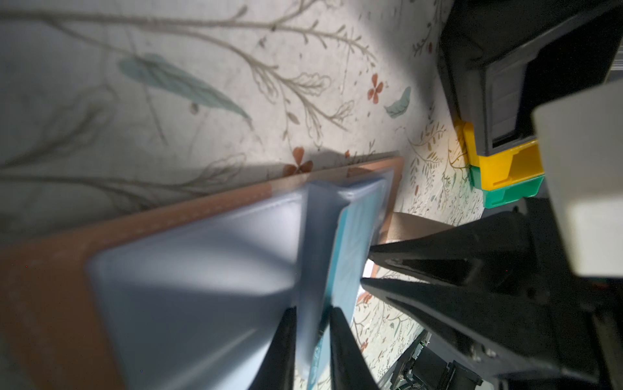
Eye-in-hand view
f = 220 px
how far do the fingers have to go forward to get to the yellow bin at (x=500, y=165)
15.4 cm
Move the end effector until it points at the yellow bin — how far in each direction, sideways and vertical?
19.8 cm to the right, then 1.1 cm up
